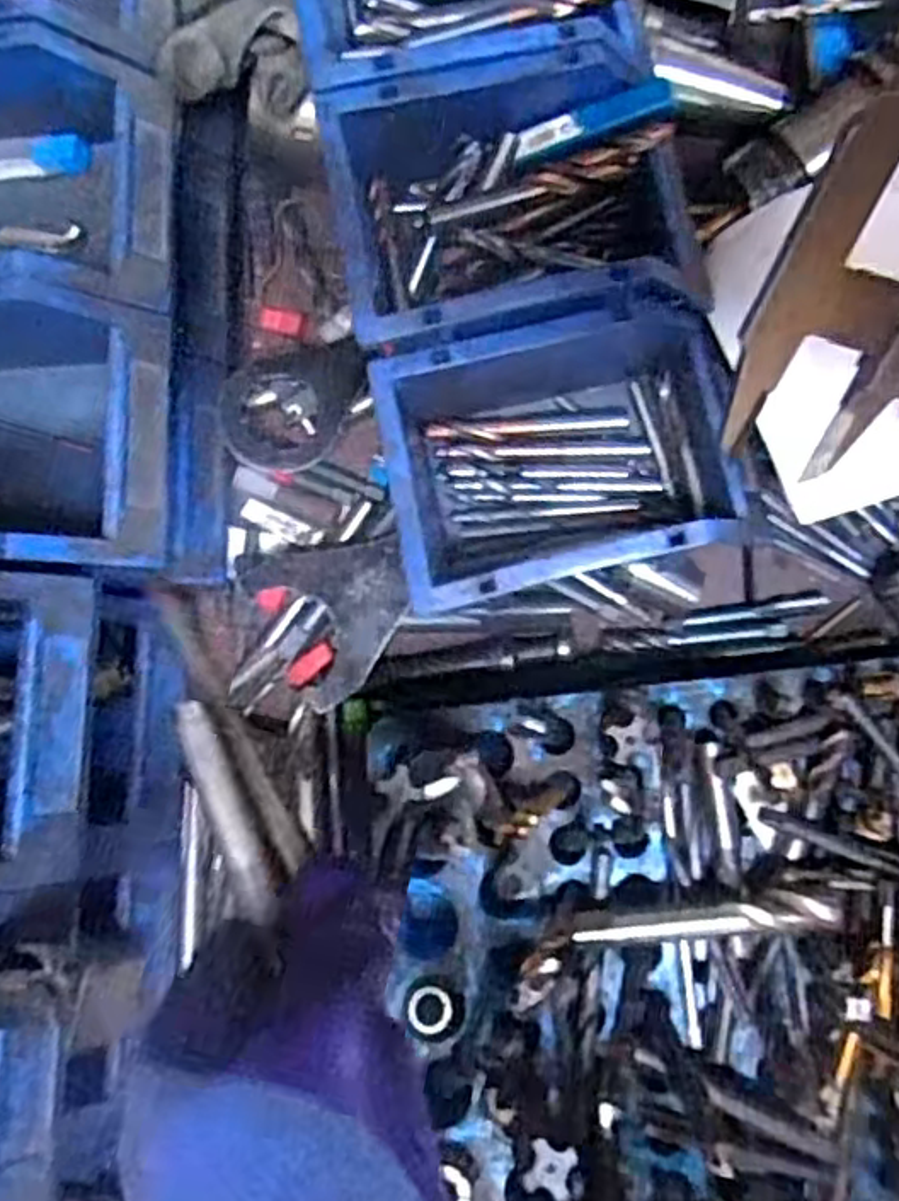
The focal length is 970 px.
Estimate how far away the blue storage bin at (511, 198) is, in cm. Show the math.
Edge pixels: (334, 214), (675, 159)
True size: about 14.8 cm
Size in the image = sqrt((675 - 334)^2 + (214 - 159)^2) = 345 px
Depth = focal length * true size / size in the image = 970 * 14.8 / 345 = 41.6 cm
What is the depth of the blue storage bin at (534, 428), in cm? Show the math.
Edge pixels: (388, 492), (726, 392)
True size: about 15.7 cm
Size in the image = sqrt((726 - 388)^2 + (492 - 392)^2) = 352 px
Depth = focal length * true size / size in the image = 970 * 15.7 / 352 = 43.3 cm
